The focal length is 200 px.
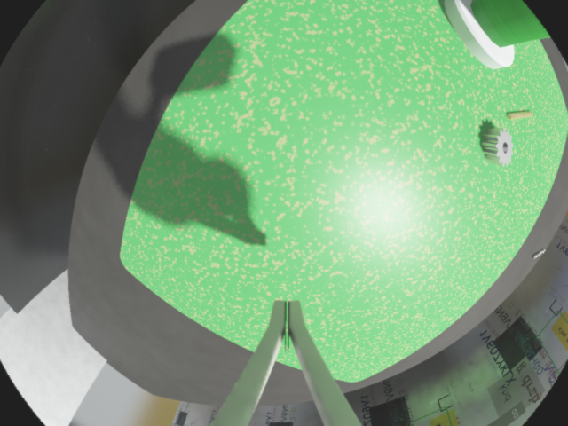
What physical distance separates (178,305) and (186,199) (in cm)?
14.3

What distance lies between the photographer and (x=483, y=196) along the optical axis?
0.124m

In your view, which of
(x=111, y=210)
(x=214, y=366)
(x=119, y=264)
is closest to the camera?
(x=111, y=210)

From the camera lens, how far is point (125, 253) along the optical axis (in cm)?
18.0

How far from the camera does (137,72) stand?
0.110 metres

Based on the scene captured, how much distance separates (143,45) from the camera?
0.794 feet

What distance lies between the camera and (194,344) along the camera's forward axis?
0.236 meters

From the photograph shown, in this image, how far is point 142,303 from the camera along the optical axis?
0.214 meters

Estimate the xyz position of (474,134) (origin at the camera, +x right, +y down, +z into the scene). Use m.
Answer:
(0.165, -0.068, 0.106)

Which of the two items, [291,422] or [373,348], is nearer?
[373,348]

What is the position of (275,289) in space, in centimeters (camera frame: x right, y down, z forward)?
(-0.8, 7.1, 17.4)

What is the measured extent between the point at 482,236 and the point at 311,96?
0.224m

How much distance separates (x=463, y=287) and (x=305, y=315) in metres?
0.204

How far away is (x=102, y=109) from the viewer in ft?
0.969

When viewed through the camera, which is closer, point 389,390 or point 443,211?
point 443,211

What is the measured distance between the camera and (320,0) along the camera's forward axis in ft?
0.275

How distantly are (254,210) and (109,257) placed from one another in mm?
225
